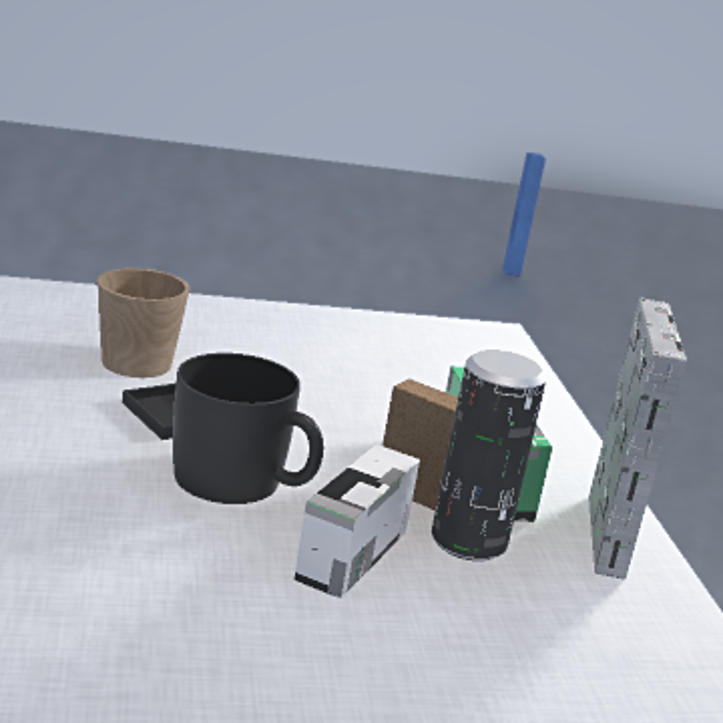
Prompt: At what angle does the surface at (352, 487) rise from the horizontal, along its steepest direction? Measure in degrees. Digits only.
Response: 0

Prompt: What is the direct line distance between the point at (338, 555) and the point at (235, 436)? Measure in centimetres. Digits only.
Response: 11.7

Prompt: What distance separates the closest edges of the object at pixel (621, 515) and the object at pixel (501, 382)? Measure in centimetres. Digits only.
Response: 6.0

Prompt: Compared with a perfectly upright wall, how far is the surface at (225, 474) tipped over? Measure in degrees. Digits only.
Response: 6

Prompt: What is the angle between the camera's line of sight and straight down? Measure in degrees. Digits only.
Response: 67

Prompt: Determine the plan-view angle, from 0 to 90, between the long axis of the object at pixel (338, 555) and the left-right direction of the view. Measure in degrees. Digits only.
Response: 64

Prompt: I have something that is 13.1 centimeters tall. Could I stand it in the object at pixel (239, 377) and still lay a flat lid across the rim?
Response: No

